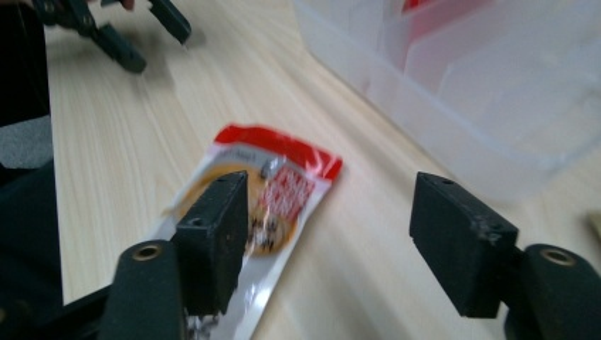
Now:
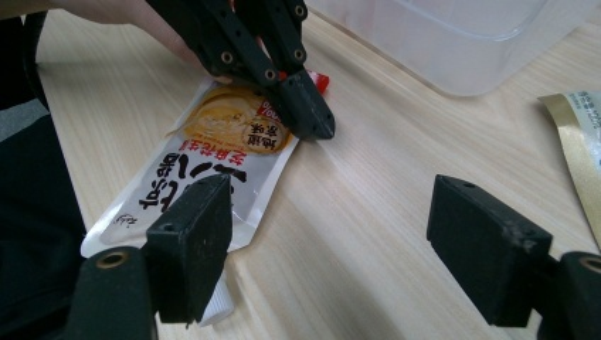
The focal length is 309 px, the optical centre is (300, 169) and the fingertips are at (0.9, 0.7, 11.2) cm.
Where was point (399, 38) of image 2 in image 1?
[422, 126]
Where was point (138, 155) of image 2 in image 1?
[132, 230]
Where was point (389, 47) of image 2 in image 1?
[412, 130]
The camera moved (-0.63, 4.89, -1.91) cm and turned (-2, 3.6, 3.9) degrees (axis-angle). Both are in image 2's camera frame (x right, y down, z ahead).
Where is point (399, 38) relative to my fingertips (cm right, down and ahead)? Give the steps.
In image 1: (422, 126)
Lens distortion: small
Without the rotation = (422, 126) rotated by (2, -3.6, -3.9) degrees = (397, 109)
Parallax in y = 109 − 38 = 71 px
Pixels from centre = 109 − 169 = -60 px
Depth = (focal length × move down − pixels from centre × move ahead) ÷ parallax = (309 × 4.89 − (-60) × (-1.91)) ÷ 71 = (1511.01 − 114.6) ÷ 71 = 1396.41 ÷ 71 = 19.7 cm
Right of the camera = (x − centre x) × depth ÷ focal length = (399 − 300) × 19.7 ÷ 309 = 6.3 cm
Down from the camera = (y − centre y) × depth ÷ focal length = (38 − 169) × 19.7 ÷ 309 = -8.4 cm
From the fingertips = (right, down, depth) − fingertips = (6.3, -8.4, 19.7) − (0.9, 0.7, 11.2) = (5.4, -9.1, 8.5) cm
If I closed now, would that point be between the fingertips? no
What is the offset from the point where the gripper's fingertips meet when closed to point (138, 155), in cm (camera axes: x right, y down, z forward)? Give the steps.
In image 1: (132, 230)
Lens distortion: small
Without the rotation = (132, 230) rotated by (2, -3.6, -3.9) degrees = (112, 233)
Parallax in y = 233 − 155 = 78 px
Pixels from centre = 233 − 169 = 64 px
Depth = (focal length × move down − pixels from centre × move ahead) ÷ parallax = (309 × 4.89 − 64 × (-1.91)) ÷ 78 = (1511.01 − (-122.24)) ÷ 78 = 1633.25 ÷ 78 = 20.9 cm
Right of the camera = (x − centre x) × depth ÷ focal length = (138 − 300) × 20.9 ÷ 309 = -11.0 cm
Down from the camera = (y − centre y) × depth ÷ focal length = (155 − 169) × 20.9 ÷ 309 = -0.9 cm
From the fingertips = (right, down, depth) − fingertips = (-11.0, -0.9, 20.9) − (0.9, 0.7, 11.2) = (-11.9, -1.6, 9.7) cm
If I closed now, would that point be between the fingertips? no
